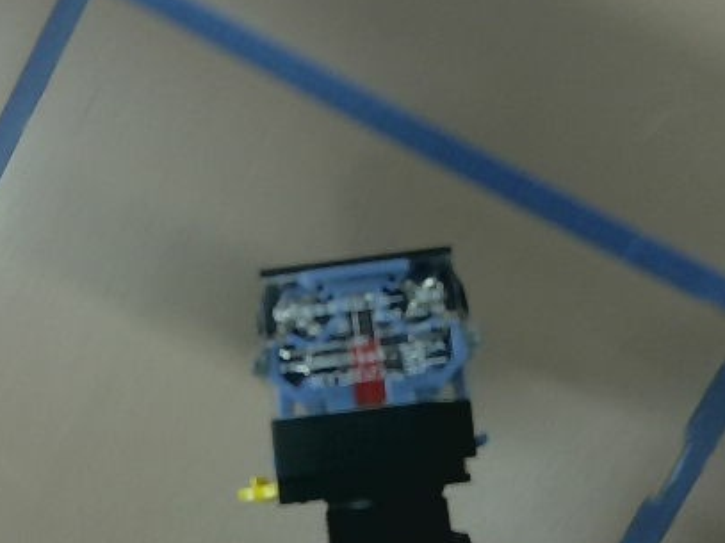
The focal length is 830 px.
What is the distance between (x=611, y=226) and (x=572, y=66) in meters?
0.050

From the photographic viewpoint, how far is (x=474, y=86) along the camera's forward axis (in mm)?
256

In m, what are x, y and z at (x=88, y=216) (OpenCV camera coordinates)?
(-0.090, -0.018, 0.270)

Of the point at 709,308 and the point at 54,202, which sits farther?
the point at 54,202

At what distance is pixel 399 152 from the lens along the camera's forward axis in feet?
0.849

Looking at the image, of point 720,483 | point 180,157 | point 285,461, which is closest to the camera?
point 285,461

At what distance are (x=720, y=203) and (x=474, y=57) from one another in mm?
85

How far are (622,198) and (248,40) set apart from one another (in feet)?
0.414

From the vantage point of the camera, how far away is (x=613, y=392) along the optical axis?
0.248 metres

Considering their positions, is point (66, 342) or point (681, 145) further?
point (66, 342)

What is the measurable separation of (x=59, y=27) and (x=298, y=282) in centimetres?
18.4

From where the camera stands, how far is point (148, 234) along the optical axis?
10.54 inches

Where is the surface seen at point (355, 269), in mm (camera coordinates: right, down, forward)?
(-1, 0, 136)

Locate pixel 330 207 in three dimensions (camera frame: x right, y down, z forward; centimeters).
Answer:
(-1.0, -2.0, 26.1)

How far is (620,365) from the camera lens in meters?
0.248

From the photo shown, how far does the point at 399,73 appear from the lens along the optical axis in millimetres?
259

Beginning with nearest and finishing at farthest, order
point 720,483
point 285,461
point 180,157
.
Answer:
point 285,461 → point 720,483 → point 180,157

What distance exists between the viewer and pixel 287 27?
26.4cm

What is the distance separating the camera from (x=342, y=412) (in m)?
0.130

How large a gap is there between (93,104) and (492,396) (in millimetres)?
160

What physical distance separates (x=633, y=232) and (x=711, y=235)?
22 millimetres

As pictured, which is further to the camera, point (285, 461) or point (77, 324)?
point (77, 324)

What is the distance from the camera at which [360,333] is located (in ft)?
0.436
